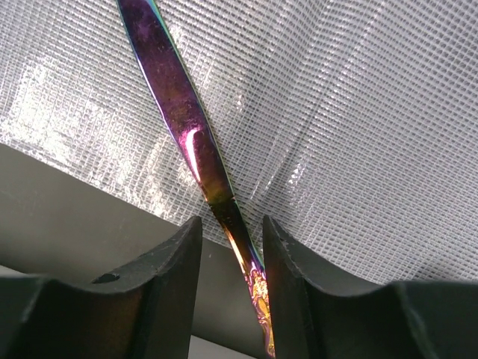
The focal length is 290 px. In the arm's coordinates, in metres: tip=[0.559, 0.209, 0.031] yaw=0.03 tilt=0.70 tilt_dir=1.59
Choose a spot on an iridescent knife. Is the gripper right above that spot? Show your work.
Iridescent knife: pixel (158, 57)
Going straight down, the gripper lands at: (231, 221)
Error right in the image ~ -0.034 m
Error up in the image ~ 0.077 m
Image right, in the arm's axes = (cos(yaw), sin(yaw)) = (cos(0.03), sin(0.03)) = (1.000, 0.030)
Image up, in the arm's axes = (-sin(yaw), cos(yaw)) = (-0.030, 1.000)
Move = error right * image right + error up * image up = -0.034 * (1.000, 0.030) + 0.077 * (-0.030, 1.000) = (-0.036, 0.076) m
Target = tip + move = (0.559, 0.209) + (-0.036, 0.076) = (0.523, 0.285) m
Length of the move = sqrt((-0.036)**2 + 0.076**2) = 0.084 m
Lined up (within 0.02 m)? 0.084 >= 0.02, so no
